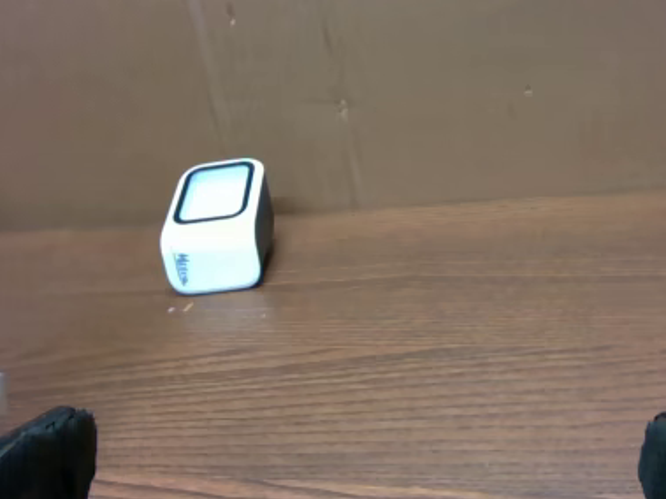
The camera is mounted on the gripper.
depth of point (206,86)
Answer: 64.3 cm
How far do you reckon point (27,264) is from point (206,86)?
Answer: 29.9 cm
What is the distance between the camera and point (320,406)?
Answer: 38.0 cm
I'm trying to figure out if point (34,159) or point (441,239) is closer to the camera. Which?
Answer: point (441,239)
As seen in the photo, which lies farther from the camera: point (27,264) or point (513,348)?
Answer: point (27,264)
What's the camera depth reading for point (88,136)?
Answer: 72.2 cm
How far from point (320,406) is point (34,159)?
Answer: 58.7 cm
